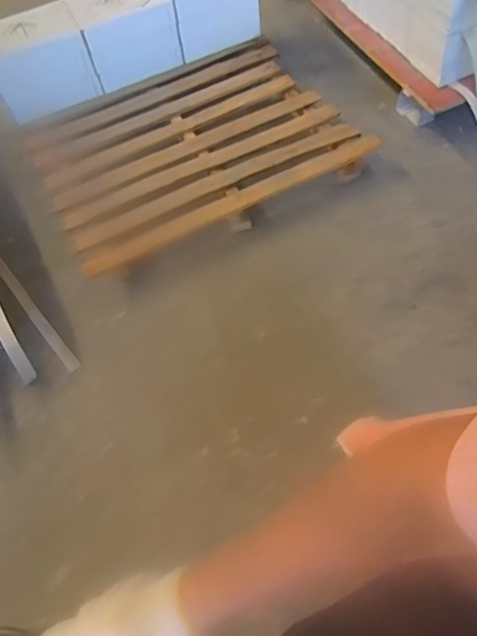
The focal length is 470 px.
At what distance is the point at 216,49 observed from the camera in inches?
68.50

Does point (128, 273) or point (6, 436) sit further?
point (128, 273)

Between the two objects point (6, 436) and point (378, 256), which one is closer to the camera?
point (6, 436)

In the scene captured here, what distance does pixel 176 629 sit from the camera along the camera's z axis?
0.382 meters

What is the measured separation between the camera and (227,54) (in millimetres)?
1805

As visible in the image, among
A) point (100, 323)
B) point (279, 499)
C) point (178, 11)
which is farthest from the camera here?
point (178, 11)

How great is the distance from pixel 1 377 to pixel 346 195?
1.196m

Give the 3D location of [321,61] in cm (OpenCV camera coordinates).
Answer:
(34.5, -106.5, 194.1)

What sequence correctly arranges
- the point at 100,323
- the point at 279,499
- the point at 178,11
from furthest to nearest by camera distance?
the point at 178,11
the point at 100,323
the point at 279,499

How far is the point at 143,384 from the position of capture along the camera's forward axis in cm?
133.9

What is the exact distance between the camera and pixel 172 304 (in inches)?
55.09

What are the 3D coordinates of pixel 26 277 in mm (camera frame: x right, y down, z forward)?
(-671, -130, 1481)

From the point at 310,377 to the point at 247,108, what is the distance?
1.029 meters

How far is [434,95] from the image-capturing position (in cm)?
165.8

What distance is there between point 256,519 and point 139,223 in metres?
0.971

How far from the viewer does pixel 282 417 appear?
126.2cm

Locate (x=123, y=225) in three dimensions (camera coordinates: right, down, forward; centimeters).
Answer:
(-37.9, -30.7, 154.7)

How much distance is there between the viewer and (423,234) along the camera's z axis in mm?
1461

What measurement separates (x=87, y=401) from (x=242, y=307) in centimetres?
51.7

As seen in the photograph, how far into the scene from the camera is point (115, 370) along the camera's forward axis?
1345mm

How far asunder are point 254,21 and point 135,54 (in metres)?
0.466

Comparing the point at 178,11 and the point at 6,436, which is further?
the point at 178,11

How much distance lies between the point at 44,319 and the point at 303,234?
0.837m
